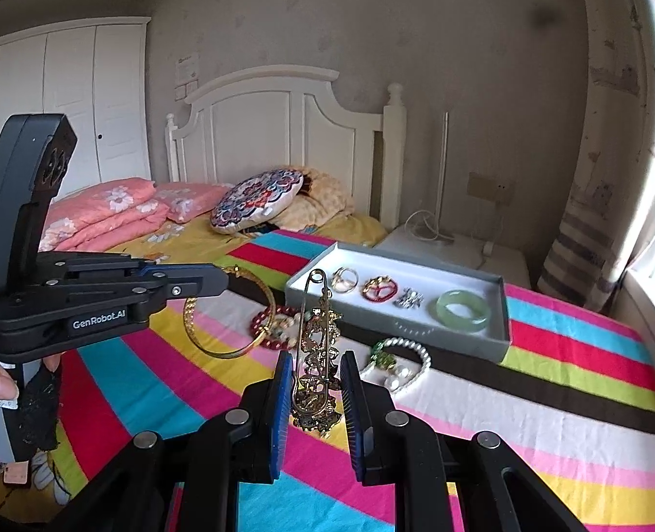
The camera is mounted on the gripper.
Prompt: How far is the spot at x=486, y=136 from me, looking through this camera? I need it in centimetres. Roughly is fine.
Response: 91 centimetres

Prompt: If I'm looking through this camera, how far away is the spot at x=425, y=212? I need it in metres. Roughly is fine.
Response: 1.14 metres

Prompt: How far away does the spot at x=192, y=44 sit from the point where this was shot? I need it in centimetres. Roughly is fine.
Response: 140 centimetres

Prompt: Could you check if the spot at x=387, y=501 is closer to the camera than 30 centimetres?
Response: yes

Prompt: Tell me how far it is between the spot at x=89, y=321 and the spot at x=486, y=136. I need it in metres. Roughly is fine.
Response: 1.18 metres

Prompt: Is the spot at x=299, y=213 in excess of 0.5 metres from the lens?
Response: yes

